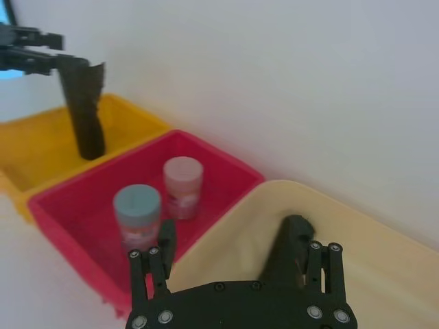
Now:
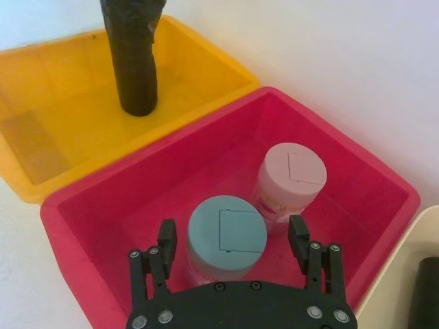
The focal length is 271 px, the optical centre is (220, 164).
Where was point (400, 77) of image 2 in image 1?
[234, 107]
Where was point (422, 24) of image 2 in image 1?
[231, 78]
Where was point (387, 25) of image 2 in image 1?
[218, 80]
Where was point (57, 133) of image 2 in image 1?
[19, 177]
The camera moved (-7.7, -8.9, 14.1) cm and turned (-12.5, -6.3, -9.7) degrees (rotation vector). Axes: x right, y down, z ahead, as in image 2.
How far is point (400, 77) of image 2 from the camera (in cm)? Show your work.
Same point in image 1: (234, 107)
Lens distortion: small
Without the rotation = (234, 107) rotated by (12.5, 6.3, 9.7) degrees = (282, 46)
Disparity in x = 282 - 400 = -118 px
Pixels from centre = 282 - 220 = 62 px
Depth = (focal length × move right - pixels from centre × move ahead) / disparity = (271 × (-7.7) - 62 × 14.1) / (-118) = (-2086.7 - 874.2) / (-118) = -2960.9 / (-118) = 25.1 cm
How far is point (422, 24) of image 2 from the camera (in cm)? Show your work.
Same point in image 1: (231, 78)
Lens distortion: small
Without the rotation = (231, 78) rotated by (12.5, 6.3, 9.7) degrees = (285, 12)
Disparity in x = 285 - 422 = -137 px
Pixels from centre = 285 - 220 = 65 px
Depth = (focal length × move right - pixels from centre × move ahead) / disparity = (271 × (-7.7) - 65 × 14.1) / (-137) = (-2086.7 - 916.5) / (-137) = -3003.2 / (-137) = 21.9 cm
